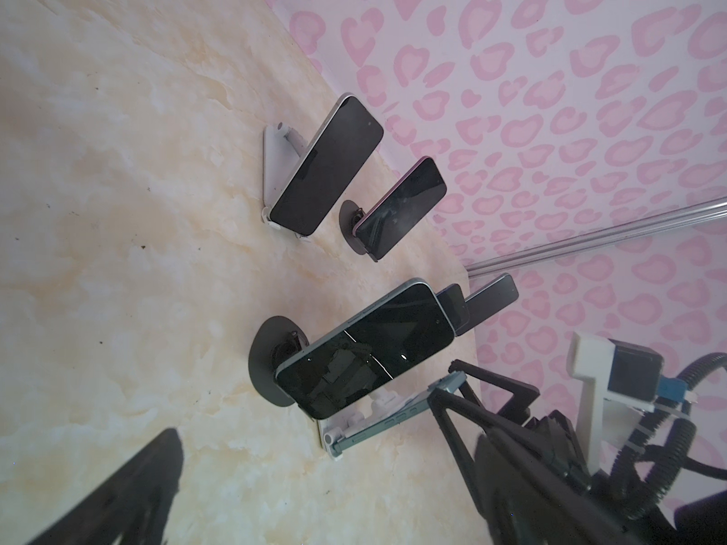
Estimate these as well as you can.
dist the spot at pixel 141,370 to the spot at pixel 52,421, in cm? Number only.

5.2

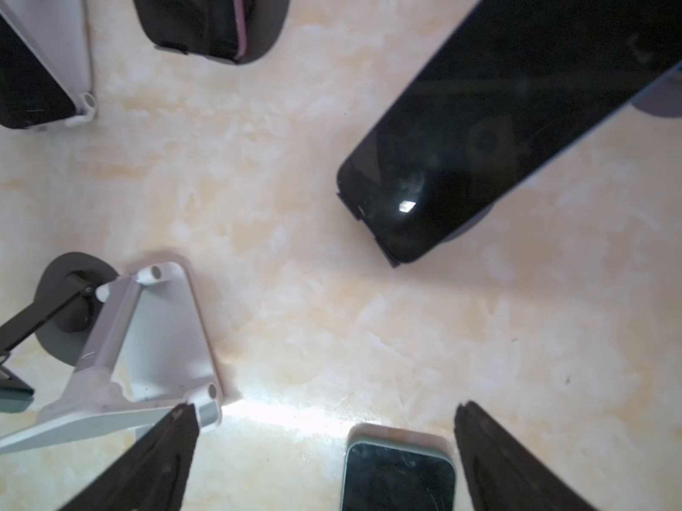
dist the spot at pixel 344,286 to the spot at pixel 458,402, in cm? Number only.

10.5

